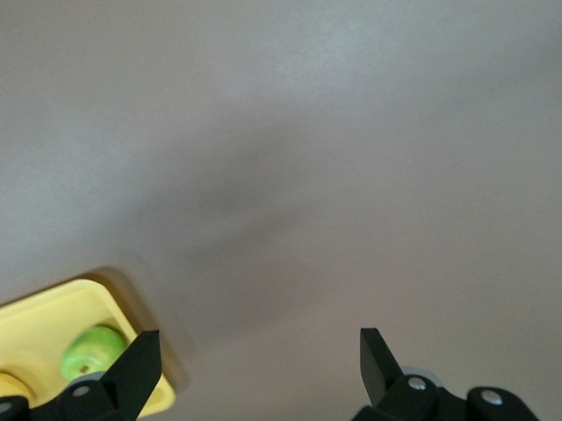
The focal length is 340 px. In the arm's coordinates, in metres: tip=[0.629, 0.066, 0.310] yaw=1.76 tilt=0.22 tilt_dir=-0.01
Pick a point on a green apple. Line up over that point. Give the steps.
Green apple: pixel (94, 351)
Going straight down, the gripper lands at: (282, 181)
Error right in the image ~ -0.275 m
Error up in the image ~ -0.241 m
Image right, in the arm's axes = (cos(yaw), sin(yaw)) = (cos(1.76), sin(1.76)) = (-0.188, 0.982)
Image up, in the arm's axes = (-sin(yaw), cos(yaw)) = (-0.982, -0.188)
Move = error right * image right + error up * image up = -0.275 * (-0.188, 0.982) + (-0.241) * (-0.982, -0.188) = (0.288, -0.225) m
Target = tip + move = (0.629, 0.066) + (0.288, -0.225) = (0.917, -0.159) m
Distance to move = sqrt(0.288**2 + (-0.225)**2) = 0.365 m
Lined up before moving (within 0.02 m)? 0.365 >= 0.02, so no
